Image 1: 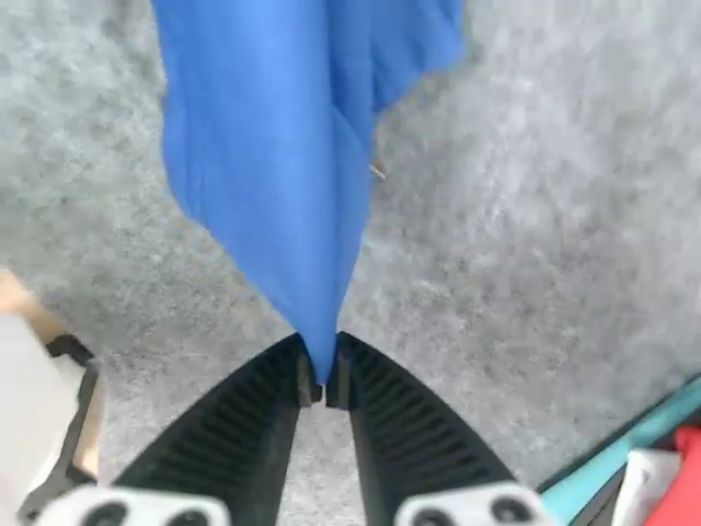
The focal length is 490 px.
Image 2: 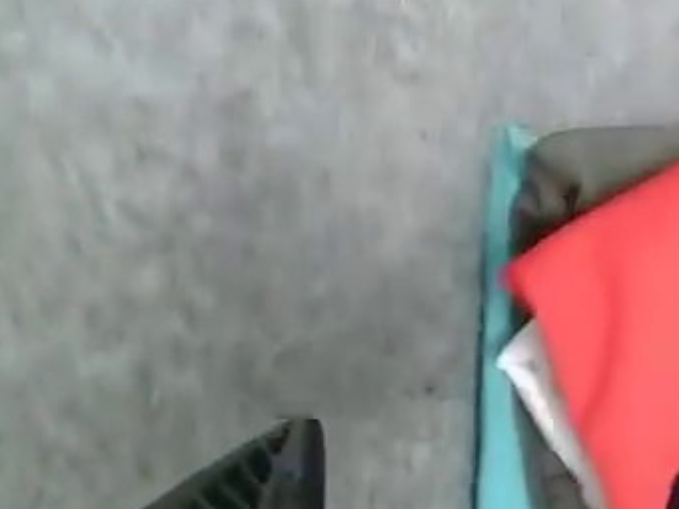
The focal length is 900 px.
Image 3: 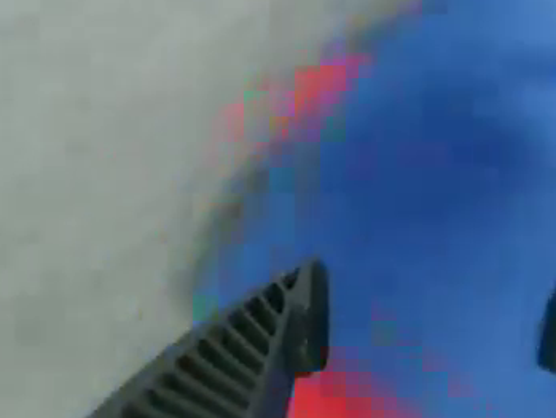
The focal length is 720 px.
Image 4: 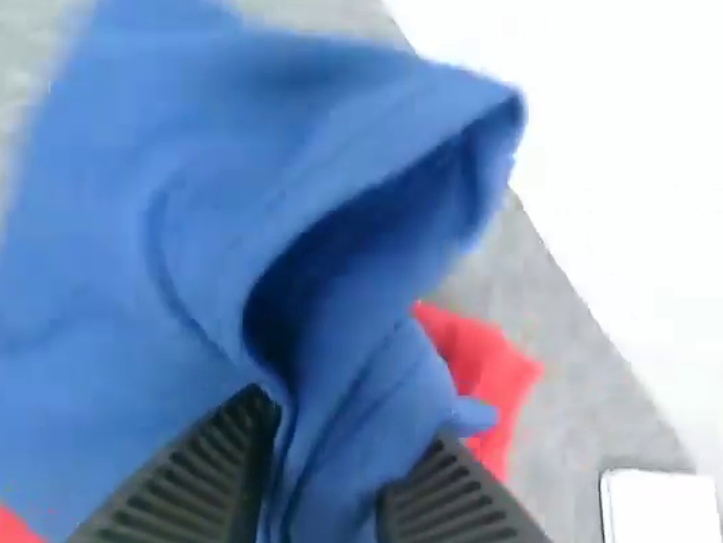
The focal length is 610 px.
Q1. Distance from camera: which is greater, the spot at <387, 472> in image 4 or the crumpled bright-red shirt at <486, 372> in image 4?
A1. The crumpled bright-red shirt at <486, 372> in image 4.

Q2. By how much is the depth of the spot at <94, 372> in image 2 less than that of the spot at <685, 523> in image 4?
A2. 4.9 inches.

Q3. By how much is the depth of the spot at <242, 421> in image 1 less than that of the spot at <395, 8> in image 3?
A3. 9.4 inches.

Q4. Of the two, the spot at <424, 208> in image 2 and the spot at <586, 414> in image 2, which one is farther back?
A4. The spot at <424, 208> in image 2.

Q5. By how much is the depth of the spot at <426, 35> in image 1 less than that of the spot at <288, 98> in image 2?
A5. 4.4 inches.

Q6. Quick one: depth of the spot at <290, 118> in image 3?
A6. Roughly 12.6 inches.

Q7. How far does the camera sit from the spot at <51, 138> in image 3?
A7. Roughly 12.9 inches.

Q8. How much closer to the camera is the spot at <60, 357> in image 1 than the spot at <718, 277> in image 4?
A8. 5.4 inches.

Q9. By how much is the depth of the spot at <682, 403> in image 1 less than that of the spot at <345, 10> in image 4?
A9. 7.0 inches.

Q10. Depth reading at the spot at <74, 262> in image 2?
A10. Roughly 8.5 inches.

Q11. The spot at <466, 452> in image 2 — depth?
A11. Roughly 10.8 inches.

